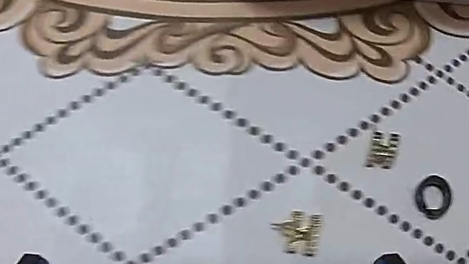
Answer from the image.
How much is the width of the gold charms (mm)?
I'd estimate 15 millimeters.

The gold charms — depth (mm)?
Roughly 131 millimeters from the viewpoint.

